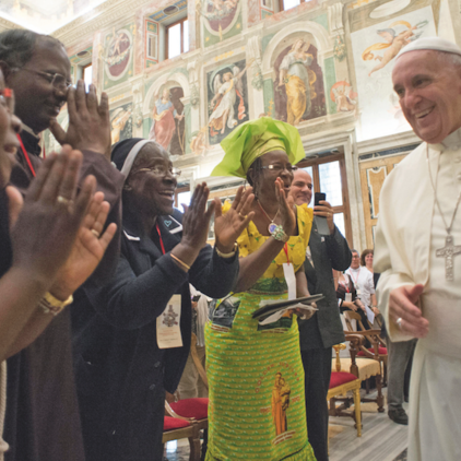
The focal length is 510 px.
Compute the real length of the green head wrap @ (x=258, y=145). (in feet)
1.2
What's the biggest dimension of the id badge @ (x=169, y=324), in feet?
0.5
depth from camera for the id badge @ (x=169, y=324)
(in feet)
4.5
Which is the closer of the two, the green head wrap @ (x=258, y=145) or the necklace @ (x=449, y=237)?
necklace
